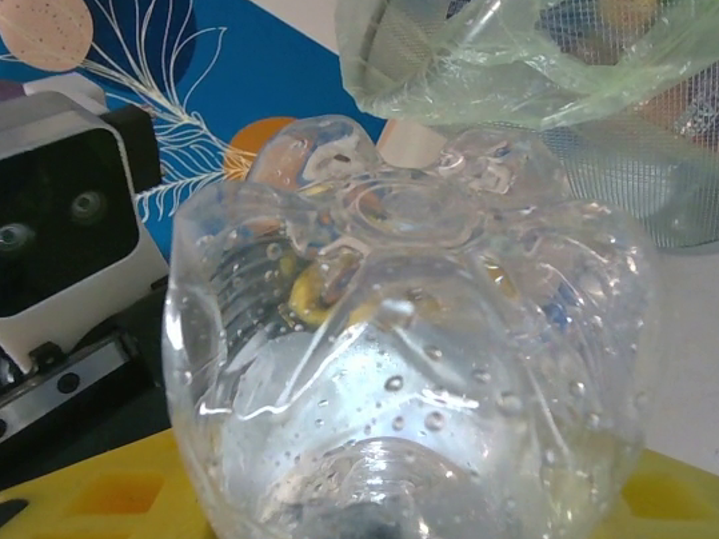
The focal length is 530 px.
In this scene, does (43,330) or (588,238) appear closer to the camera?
(588,238)

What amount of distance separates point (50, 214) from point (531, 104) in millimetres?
230

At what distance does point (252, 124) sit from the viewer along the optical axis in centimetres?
71.4

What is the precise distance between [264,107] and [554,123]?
0.514 metres

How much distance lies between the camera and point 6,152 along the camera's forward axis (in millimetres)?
112

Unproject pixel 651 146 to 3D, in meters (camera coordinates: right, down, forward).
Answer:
(0.177, -0.075, 0.308)

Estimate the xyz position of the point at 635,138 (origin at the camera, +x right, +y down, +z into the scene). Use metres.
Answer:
(0.165, -0.079, 0.304)

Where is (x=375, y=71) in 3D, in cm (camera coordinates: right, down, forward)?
(1.2, -15.0, 39.3)

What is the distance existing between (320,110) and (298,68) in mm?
63

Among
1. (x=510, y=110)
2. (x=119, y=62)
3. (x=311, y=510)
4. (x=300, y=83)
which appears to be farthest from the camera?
(x=300, y=83)

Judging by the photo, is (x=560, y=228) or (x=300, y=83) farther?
(x=300, y=83)

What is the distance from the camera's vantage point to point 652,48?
25.3 centimetres

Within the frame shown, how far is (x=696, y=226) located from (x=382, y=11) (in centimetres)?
29.2

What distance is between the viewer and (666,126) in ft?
0.968

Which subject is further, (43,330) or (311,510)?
(43,330)

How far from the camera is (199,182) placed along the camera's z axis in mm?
703

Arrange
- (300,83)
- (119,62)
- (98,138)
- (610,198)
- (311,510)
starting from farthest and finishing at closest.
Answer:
(300,83) → (119,62) → (610,198) → (98,138) → (311,510)

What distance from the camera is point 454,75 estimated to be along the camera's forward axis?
0.260 m

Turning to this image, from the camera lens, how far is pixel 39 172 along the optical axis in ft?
0.389

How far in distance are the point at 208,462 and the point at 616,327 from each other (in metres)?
0.055

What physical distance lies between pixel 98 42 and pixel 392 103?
0.507m

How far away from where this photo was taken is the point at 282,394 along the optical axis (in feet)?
0.198

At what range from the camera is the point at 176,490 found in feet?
0.225
